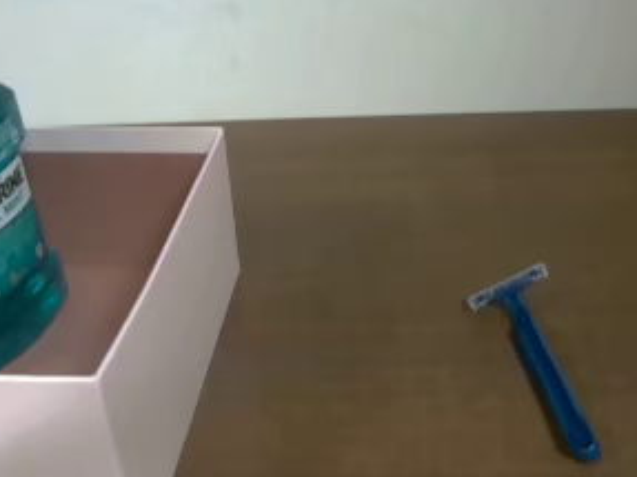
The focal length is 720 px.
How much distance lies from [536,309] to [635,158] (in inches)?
8.37

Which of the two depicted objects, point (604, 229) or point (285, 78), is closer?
point (604, 229)

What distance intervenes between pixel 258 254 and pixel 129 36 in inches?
10.24

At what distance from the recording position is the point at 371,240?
454 millimetres

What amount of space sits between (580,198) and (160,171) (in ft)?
0.927

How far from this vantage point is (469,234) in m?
0.457

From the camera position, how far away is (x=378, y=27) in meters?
0.585

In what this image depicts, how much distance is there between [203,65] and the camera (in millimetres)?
606

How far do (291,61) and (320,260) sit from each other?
0.762 feet

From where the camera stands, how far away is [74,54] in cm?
60.2

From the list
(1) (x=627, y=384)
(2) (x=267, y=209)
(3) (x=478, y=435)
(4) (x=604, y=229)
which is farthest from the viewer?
(2) (x=267, y=209)

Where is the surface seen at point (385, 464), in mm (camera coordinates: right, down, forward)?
(28, 94, 307)

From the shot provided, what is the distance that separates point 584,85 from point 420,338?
346mm

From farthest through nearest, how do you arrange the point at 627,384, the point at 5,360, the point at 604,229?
the point at 604,229
the point at 5,360
the point at 627,384

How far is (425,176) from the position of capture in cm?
52.4

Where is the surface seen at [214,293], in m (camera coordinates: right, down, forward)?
(-0.053, 0.028, 0.368)

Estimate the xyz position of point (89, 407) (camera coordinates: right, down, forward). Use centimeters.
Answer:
(-7.0, 5.2, 22.4)

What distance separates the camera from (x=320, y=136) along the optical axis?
592 millimetres

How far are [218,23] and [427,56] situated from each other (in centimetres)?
17.6

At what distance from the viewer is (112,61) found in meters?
0.605

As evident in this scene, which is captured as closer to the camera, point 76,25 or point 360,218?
point 360,218

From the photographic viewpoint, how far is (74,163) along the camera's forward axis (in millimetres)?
390

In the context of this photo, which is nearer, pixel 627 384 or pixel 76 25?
pixel 627 384
